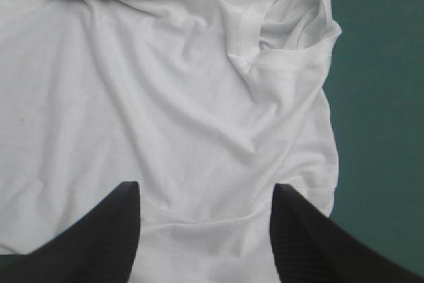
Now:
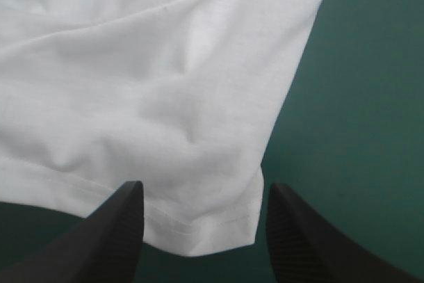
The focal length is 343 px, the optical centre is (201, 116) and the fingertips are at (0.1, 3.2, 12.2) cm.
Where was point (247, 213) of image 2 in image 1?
out of view
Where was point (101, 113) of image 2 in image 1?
[187, 274]
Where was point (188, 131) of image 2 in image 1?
out of view
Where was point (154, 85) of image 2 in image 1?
[220, 261]
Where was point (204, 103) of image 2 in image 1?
[250, 279]
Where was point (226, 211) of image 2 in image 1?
out of view
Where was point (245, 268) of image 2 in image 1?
out of view
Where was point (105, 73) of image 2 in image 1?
[194, 249]
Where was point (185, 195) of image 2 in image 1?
out of view
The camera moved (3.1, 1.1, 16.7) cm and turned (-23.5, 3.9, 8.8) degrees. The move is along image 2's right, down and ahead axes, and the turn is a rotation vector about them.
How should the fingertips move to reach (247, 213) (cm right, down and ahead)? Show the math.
Match in image 1: out of view, so can't triangulate
Depth by eye ≈ 18.4 cm
Right of the camera = (x - centre x) · depth / focal length = (247 - 201) · 18.4 / 343 = 2.5 cm
Down from the camera = (y - centre y) · depth / focal length = (213 - 116) · 18.4 / 343 = 5.2 cm
From the fingertips = (right, down, depth) - fingertips = (2.5, 5.2, 18.4) - (0.1, 3.2, 12.2) = (2.4, 2.0, 6.2) cm
Between the fingers? no
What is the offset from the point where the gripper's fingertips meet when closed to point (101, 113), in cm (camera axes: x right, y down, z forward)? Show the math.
Match in image 1: (187, 274)
Lens distortion: small
Corrected for the turn = (187, 274) rotated by (23.5, -3.9, -8.8) degrees = (178, 126)
Parallax in x = 178 - 101 = 77 px
Pixels from centre = 178 - 201 = -23 px
Depth = (focal length · move right - pixels from centre · move ahead) / parallax = (343 · 3.1 - (-23) · 16.7) / 77 = (1063.3 - (-384.1)) / 77 = 1447.4 / 77 = 18.8 cm
Right of the camera = (x - centre x) · depth / focal length = (101 - 201) · 18.8 / 343 = -5.5 cm
Down from the camera = (y - centre y) · depth / focal length = (113 - 116) · 18.8 / 343 = -0.2 cm
From the fingertips = (right, down, depth) - fingertips = (-5.5, -0.2, 18.8) - (0.1, 3.2, 12.2) = (-5.6, -3.4, 6.6) cm
Between the fingers? no
